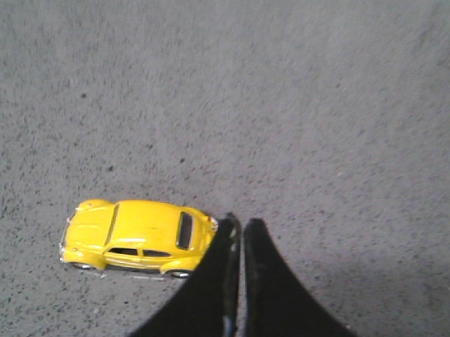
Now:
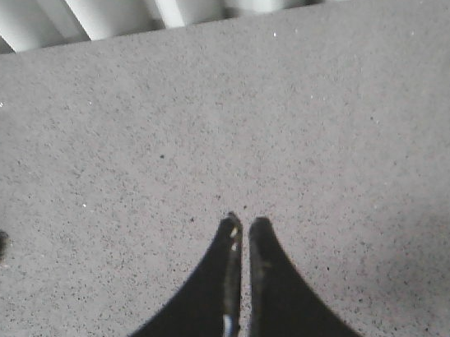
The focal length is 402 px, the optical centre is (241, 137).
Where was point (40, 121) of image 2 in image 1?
out of view
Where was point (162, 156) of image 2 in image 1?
[84, 95]
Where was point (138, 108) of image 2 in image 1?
[63, 44]
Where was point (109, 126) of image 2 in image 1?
[22, 57]
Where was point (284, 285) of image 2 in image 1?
on the gripper
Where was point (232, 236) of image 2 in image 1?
on the gripper
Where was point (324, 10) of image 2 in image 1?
out of view
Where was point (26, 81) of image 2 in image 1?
out of view
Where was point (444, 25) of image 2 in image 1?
[412, 14]
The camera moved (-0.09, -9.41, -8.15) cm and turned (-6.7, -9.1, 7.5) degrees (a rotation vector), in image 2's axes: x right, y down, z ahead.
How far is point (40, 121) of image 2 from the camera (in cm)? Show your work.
Same point in image 1: out of view, so can't triangulate
Depth by eye ~ 54.5 cm
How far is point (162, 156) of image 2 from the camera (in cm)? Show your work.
Same point in image 1: (84, 95)
Lens distortion: small
Corrected for the turn = (84, 95) rotated by (6.7, 9.1, -7.5) degrees = (145, 66)
Disparity in y = 66 - 156 = -90 px
Pixels from centre = 66 - 137 = -71 px
Depth = (focal length * move down - pixels from centre * move ahead) / disparity = (402 * (-9.41) - (-71) * (-8.15)) / (-90) = (-3782.82 - 578.65) / (-90) = -4361.47 / (-90) = 48.5 cm
